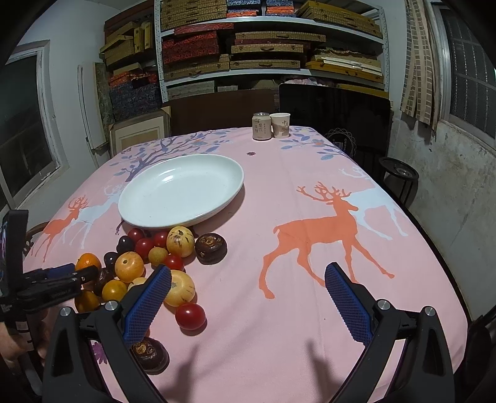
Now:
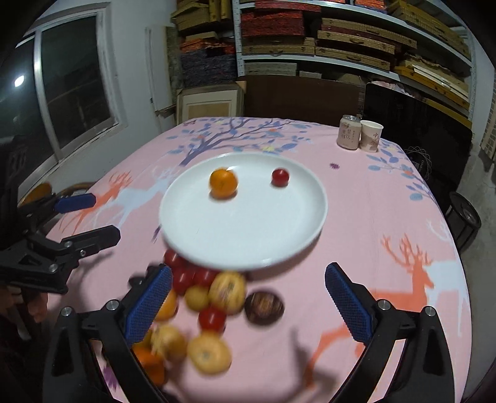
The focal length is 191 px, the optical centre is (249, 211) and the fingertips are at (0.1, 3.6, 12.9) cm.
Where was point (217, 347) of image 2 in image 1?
[180, 277]
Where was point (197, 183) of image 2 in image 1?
[144, 185]
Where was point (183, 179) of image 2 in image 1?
[132, 185]
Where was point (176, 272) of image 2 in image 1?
[139, 242]
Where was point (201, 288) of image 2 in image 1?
[160, 245]
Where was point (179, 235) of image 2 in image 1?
[138, 219]
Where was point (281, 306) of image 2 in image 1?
[222, 240]
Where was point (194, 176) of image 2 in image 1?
[141, 181]
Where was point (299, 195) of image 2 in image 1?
[223, 174]
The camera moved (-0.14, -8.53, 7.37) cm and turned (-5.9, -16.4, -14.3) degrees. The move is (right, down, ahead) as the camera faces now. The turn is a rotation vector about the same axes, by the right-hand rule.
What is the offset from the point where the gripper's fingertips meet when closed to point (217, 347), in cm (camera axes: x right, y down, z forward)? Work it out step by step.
In image 1: (180, 277)
Lens distortion: too large to triangulate
Depth ≈ 13.7 cm
Right of the camera ≈ -2.9 cm
Down from the camera ≈ 12.1 cm
Offset = (right, down, depth) − fingertips = (-2.9, 12.1, 13.7) − (0.1, 3.6, 12.9) = (-3.0, 8.5, 0.8) cm
Between the fingers? no
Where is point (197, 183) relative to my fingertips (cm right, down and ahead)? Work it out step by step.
In image 1: (144, 185)
Lens distortion: too large to triangulate
Depth ≈ 34.6 cm
Right of the camera ≈ -9.8 cm
Down from the camera ≈ -5.2 cm
Offset = (right, down, depth) − fingertips = (-9.8, -5.2, 34.6) − (0.1, 3.6, 12.9) = (-9.9, -8.8, 21.7) cm
Between the fingers? no
